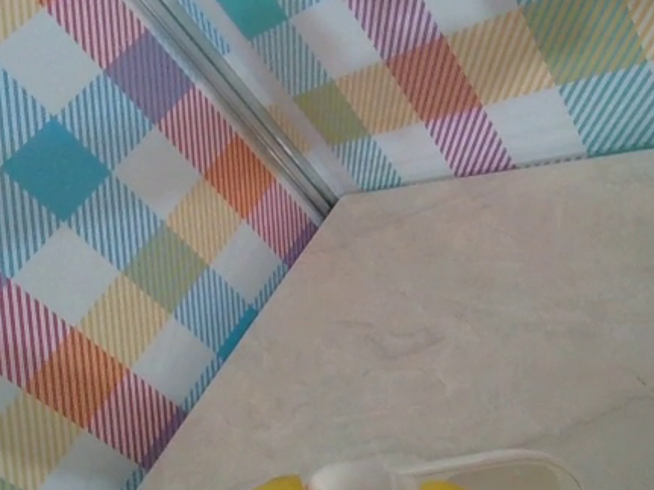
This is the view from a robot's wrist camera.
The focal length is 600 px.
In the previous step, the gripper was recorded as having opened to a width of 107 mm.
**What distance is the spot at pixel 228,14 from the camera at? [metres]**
0.770 metres

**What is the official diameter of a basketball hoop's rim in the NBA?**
The official inside diameter of an NBA basketball rim is 18 inches, or approximately 46 centimetres.

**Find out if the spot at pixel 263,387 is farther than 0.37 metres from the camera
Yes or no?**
yes

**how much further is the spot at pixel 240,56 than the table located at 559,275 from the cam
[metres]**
0.304 metres

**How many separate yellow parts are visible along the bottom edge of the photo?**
Two yellow parts

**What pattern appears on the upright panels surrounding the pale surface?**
The panels bear a multicoloured plaid pattern composed of solid and diagonally striped squares.

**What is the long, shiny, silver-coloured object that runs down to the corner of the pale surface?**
A corner trim strip

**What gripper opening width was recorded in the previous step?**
107 mm

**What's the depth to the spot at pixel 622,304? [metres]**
0.450 metres

